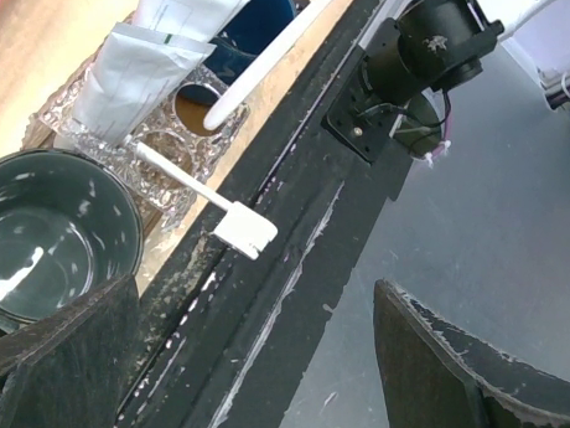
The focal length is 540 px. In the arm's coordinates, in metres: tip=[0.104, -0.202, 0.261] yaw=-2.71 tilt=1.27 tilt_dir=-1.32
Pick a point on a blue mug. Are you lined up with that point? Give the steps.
Blue mug: pixel (253, 29)
Where the gripper would land if lowered vertically: (69, 359)
Error right in the picture: about 0.092 m
Error up in the picture: about 0.259 m
Picture right, in the arm's axes = (cos(yaw), sin(yaw)) = (cos(-2.71), sin(-2.71)) = (-0.908, -0.418)
Picture up, in the arm's axes = (-sin(yaw), cos(yaw)) = (0.418, -0.908)
Move = error right * picture right + error up * picture up = 0.092 * (-0.908, -0.418) + 0.259 * (0.418, -0.908) = (0.025, -0.274) m
New position = tip + move = (0.104, -0.202) + (0.025, -0.274) = (0.129, -0.476) m
Distance to move = sqrt(0.025^2 + (-0.274)^2) = 0.275 m
Lined up (within 0.02 m)? 0.275 >= 0.02, so no
